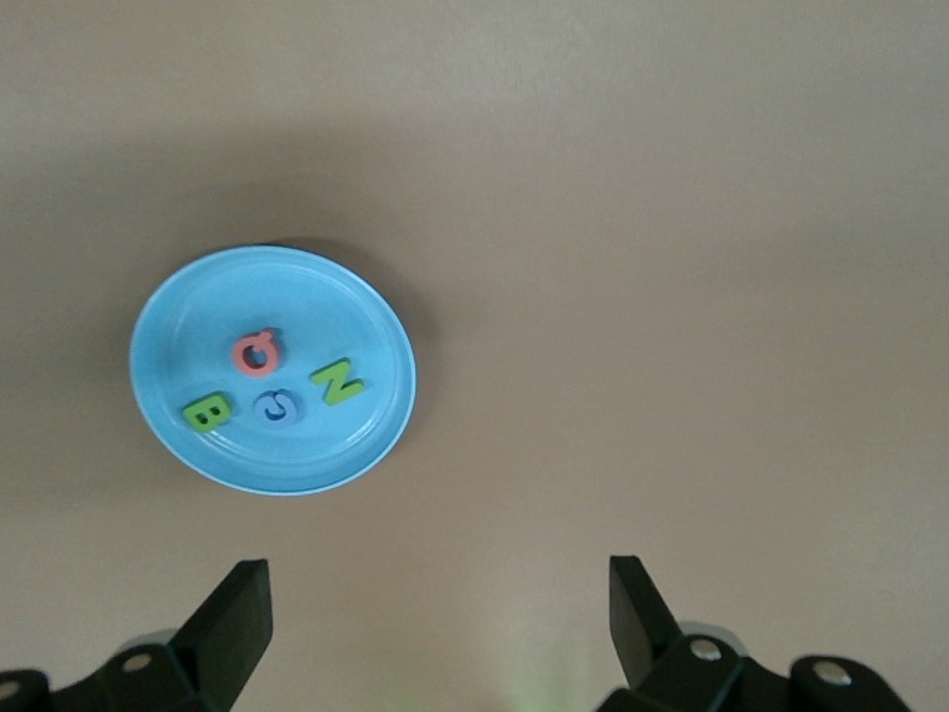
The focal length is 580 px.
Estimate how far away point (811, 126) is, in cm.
41.0
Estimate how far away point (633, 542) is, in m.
0.547
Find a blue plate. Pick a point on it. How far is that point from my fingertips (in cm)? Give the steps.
Where the fingertips would meet: pixel (440, 567), depth ~ 16.4 cm
Blue plate: pixel (275, 364), depth ~ 42.1 cm
Forward = object depth - fingertip depth = 42.1 - 16.4 = 25.7 cm
Right of the fingertips ~ -13.8 cm
Down from the fingertips ~ -5.6 cm
Total distance = sqrt(forward**2 + right**2 + down**2) = sqrt(25.7**2 + (-13.8)**2 + (-5.6)**2) = 29.7 cm
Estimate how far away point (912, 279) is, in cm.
46.8
